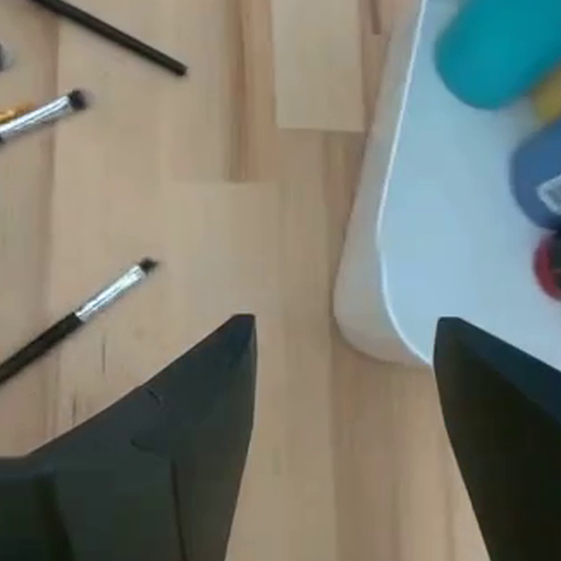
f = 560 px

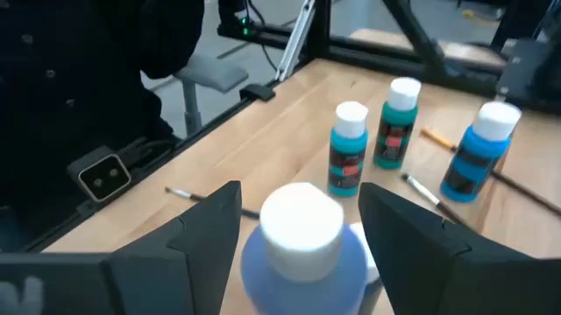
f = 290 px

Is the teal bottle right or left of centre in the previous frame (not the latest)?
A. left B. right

B

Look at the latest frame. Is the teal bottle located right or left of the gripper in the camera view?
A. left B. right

B

